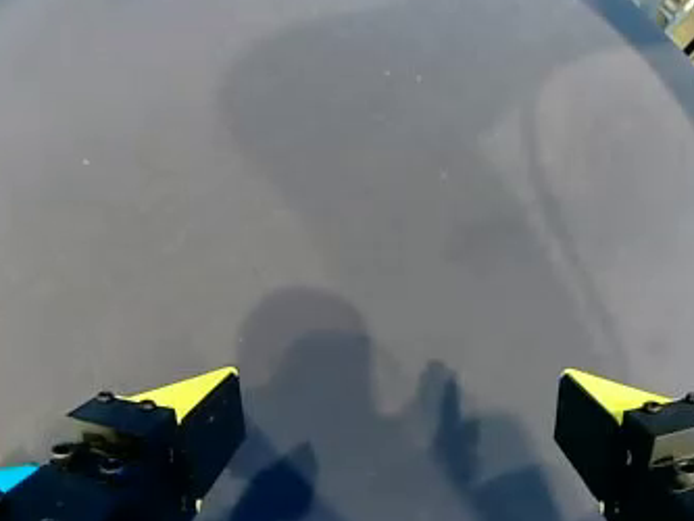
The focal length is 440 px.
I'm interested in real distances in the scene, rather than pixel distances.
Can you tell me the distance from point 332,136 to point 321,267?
0.274 feet

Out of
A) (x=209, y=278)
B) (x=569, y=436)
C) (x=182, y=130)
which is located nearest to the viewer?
(x=569, y=436)

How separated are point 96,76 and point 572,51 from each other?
14.99 inches

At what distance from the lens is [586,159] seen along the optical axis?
0.272 m

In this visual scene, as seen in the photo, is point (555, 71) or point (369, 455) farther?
point (555, 71)

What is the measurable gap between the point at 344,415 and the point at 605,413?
16.9 centimetres

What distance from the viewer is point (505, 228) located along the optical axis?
0.257 meters

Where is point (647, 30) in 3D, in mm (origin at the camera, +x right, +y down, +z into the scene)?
(292, -222, 315)

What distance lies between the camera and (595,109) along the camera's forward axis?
0.284 metres

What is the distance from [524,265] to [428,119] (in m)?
0.113

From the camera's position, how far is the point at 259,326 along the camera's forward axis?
0.780 ft

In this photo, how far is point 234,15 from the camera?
0.954 ft

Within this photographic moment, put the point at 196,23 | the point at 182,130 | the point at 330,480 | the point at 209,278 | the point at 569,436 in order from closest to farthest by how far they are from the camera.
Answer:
1. the point at 569,436
2. the point at 330,480
3. the point at 209,278
4. the point at 182,130
5. the point at 196,23

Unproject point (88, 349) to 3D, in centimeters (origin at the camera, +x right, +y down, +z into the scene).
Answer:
(-15.5, 5.6, 22.8)

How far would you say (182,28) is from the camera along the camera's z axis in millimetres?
287

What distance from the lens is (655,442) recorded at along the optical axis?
0.185 feet

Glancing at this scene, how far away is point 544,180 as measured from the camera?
0.267 metres

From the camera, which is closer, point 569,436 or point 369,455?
point 569,436

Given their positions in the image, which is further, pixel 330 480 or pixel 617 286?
pixel 617 286

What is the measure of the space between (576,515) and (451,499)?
3.34 inches

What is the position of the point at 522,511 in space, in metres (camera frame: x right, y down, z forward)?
(0.096, 0.151, 0.214)

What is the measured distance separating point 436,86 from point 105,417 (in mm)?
279

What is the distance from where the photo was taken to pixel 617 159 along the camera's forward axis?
274 mm
